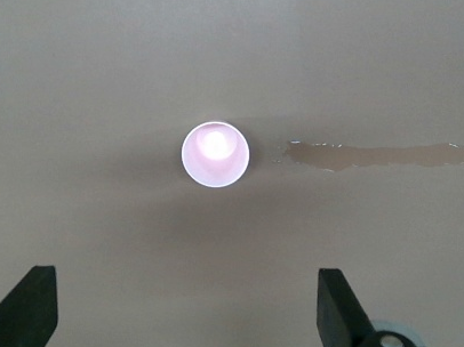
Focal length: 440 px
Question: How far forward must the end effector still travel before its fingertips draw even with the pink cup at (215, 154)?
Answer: 41.3 cm

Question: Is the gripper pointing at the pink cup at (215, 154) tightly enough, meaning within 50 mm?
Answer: Yes

